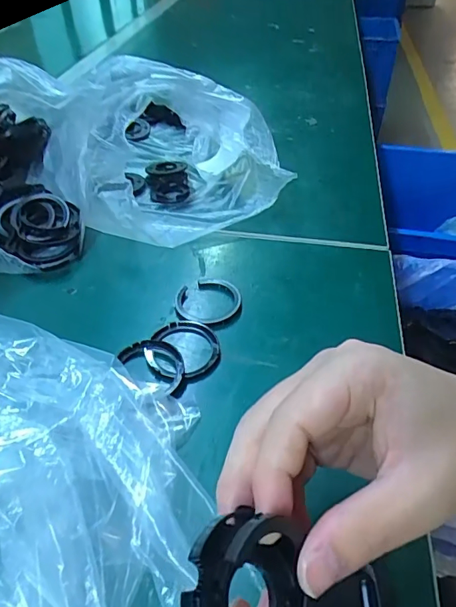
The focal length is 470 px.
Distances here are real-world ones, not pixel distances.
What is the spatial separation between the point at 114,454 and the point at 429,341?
2.271ft

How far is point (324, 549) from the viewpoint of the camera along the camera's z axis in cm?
15.9

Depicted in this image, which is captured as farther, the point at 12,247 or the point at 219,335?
the point at 12,247

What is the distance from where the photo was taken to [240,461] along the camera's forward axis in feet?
0.585

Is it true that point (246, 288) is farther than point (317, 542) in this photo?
Yes

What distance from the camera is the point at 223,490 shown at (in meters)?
0.175

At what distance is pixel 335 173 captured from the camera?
52.2cm

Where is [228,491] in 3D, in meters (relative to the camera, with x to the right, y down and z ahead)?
(0.000, 0.069, 0.173)

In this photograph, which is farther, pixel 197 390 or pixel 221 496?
pixel 197 390

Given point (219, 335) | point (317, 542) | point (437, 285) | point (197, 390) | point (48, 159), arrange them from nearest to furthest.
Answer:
point (317, 542)
point (197, 390)
point (219, 335)
point (48, 159)
point (437, 285)

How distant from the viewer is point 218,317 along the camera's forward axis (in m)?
0.350

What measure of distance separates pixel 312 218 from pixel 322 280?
8.9 centimetres

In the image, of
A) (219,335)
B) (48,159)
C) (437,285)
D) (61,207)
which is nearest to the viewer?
(219,335)

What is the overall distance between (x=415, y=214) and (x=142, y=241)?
1.034 metres

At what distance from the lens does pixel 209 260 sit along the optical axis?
15.83 inches

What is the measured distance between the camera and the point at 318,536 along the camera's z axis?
16.2 cm

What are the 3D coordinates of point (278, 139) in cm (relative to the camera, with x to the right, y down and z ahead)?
(6.0, -19.6, 56.4)

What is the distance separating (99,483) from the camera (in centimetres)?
22.7

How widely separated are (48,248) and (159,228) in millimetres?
97

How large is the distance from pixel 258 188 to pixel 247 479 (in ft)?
1.123

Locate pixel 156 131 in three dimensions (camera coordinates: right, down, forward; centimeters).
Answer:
(-8.5, -20.6, 56.5)

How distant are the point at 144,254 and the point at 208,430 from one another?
18.9cm

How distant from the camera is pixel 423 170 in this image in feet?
3.837
